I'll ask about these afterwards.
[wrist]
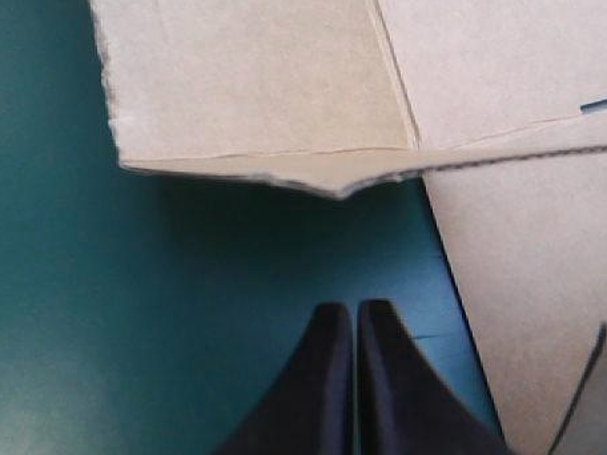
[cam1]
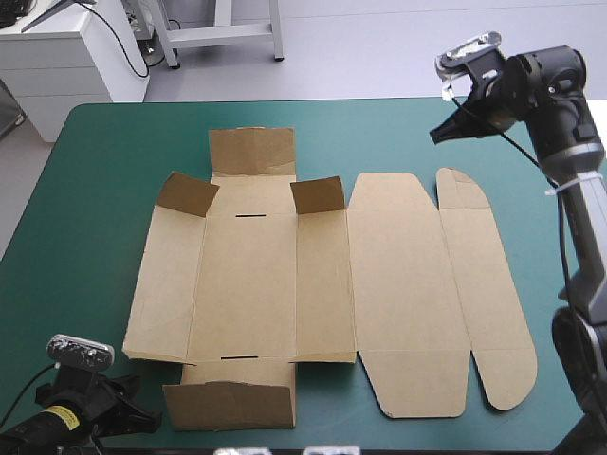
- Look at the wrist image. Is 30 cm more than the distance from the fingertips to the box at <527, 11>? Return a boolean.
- true
